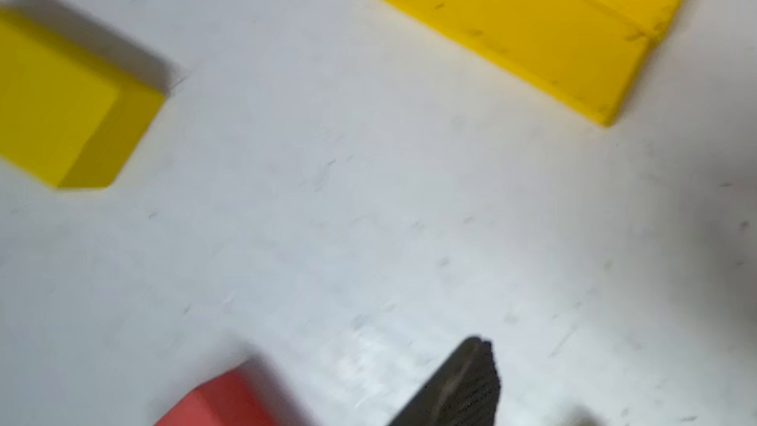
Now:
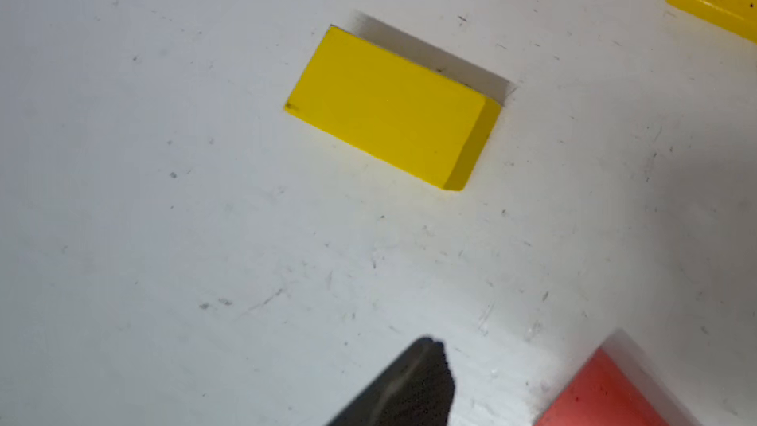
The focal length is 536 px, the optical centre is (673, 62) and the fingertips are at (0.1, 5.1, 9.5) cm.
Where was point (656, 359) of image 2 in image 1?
[297, 385]
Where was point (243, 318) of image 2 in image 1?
out of view
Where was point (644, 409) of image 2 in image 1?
out of view
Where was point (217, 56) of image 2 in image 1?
out of view
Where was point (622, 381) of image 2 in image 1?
[252, 405]
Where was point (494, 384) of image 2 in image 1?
[116, 404]
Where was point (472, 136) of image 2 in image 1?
[101, 132]
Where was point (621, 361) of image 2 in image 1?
[257, 384]
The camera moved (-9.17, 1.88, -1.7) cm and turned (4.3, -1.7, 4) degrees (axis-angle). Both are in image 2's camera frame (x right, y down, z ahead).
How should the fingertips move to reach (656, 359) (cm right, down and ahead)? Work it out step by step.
Same point in image 1: (297, 385)
Lens distortion: small
Without the rotation = (297, 385) rotated by (-4.3, 1.7, -4) degrees = (327, 462)
Shift in x = 327 - 656 = -329 px
Pixels from centre = 327 - 673 = -346 px
Depth = (focal length × move right - pixels from centre × move ahead) / shift = (536 × (-9.17) - (-346) × (-1.7)) / (-329) = (-4915.12 - 588.2) / (-329) = -5503.32 / (-329) = 16.7 cm
Right of the camera ≈ -0.5 cm
Down from the camera ≈ 8.6 cm
From the fingertips = (right, down, depth) - fingertips = (-0.5, 8.6, 16.7) - (0.1, 5.1, 9.5) = (-0.6, 3.5, 7.2) cm
Would closing now pinch that exact spot? no
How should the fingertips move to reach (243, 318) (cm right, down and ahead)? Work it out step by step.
Same point in image 1: out of view, so can't triangulate
Depth by eye ≈ 17.1 cm
Right of the camera ≈ -13.8 cm
Down from the camera ≈ 7.7 cm
From the fingertips = (right, down, depth) - fingertips = (-13.8, 7.7, 17.1) - (0.1, 5.1, 9.5) = (-13.9, 2.6, 7.6) cm
Would closing now pinch that exact spot? no
